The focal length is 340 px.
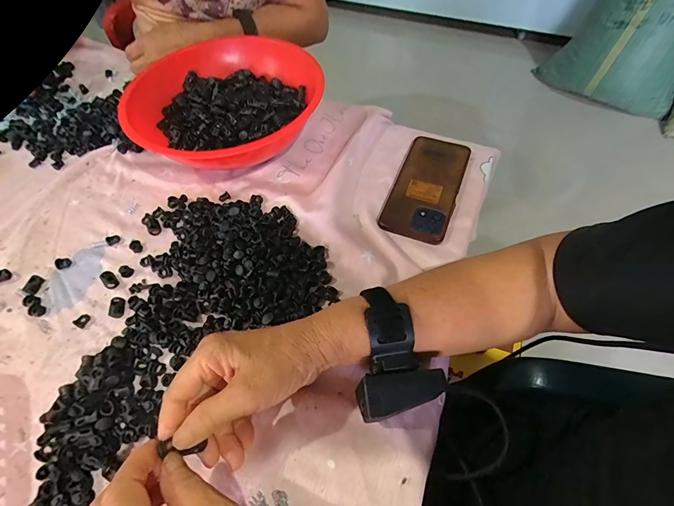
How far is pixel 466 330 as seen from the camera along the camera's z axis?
28.2cm

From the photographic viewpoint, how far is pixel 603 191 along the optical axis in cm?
136.0

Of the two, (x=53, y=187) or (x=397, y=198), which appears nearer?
(x=397, y=198)

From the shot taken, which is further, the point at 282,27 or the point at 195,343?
the point at 282,27

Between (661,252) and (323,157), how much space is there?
357 mm

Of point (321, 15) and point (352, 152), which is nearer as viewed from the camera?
point (352, 152)

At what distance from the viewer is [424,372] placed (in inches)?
10.80

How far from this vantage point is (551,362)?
321mm

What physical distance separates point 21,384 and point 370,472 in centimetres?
33.2

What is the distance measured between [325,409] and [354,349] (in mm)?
63

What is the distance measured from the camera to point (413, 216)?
38.8cm

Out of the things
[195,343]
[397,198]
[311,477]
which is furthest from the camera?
[397,198]

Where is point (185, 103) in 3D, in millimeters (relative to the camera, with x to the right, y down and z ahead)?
(-207, -205, 462)

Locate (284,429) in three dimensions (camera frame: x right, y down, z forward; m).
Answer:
(-0.044, 0.148, 0.283)

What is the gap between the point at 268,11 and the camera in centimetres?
61.2

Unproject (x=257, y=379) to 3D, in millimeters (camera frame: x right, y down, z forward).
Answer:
(-55, 87, 234)

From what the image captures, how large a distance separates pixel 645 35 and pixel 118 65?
58.13 inches

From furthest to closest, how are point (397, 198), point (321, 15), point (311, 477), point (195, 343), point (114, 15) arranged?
point (114, 15) → point (321, 15) → point (397, 198) → point (195, 343) → point (311, 477)

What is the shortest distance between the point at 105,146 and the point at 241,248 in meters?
0.297

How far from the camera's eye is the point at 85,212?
428 millimetres

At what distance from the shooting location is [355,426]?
0.919ft

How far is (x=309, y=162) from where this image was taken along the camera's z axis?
45.7 centimetres

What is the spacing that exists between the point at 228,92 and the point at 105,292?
0.294m
